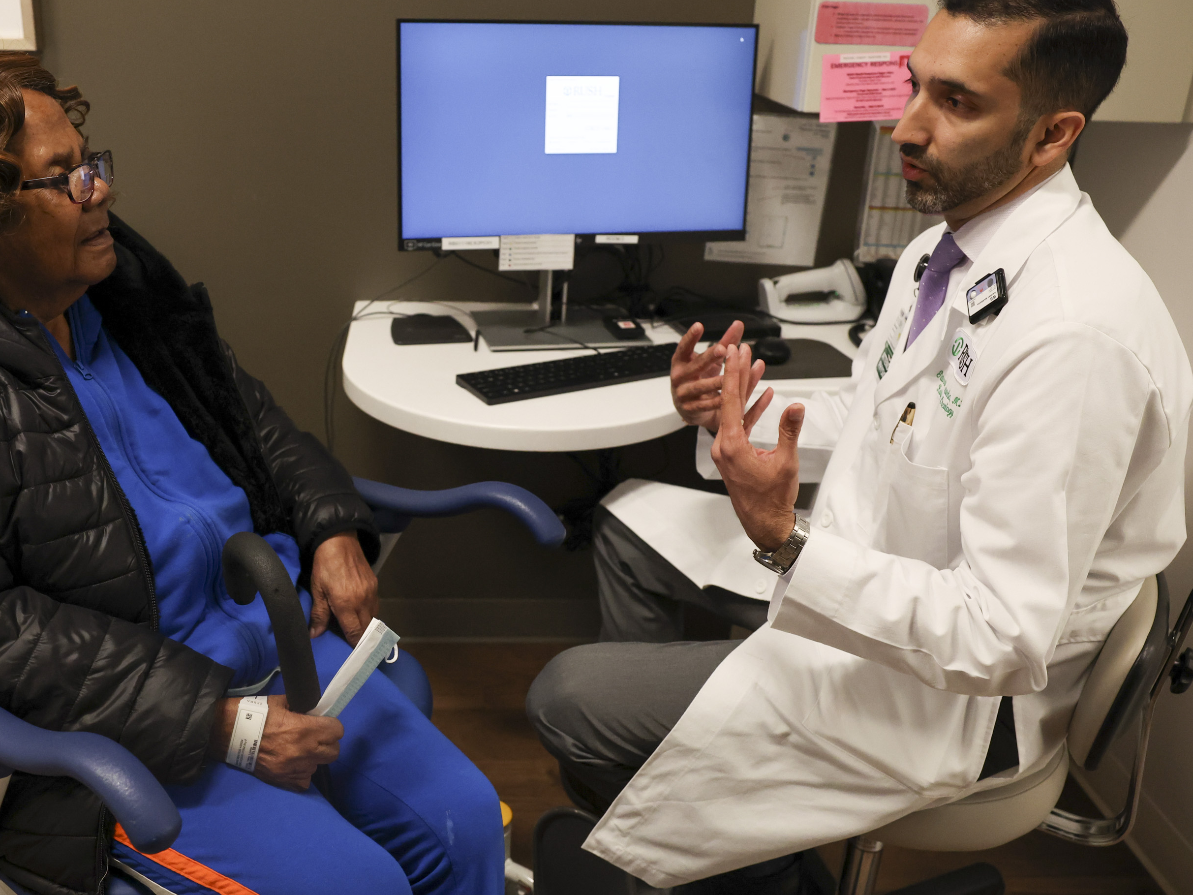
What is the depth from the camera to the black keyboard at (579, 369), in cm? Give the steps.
Edges: (460, 386), (674, 353)
True size across the view ≈ 36.6 cm
Apparent size = sqrt((674 - 460)^2 + (386 - 353)^2) = 217 px
Focal length ≈ 1080 px
Distance from the camera = focal length * true size / apparent size = 1080 * 36.6 / 217 = 182.2 cm
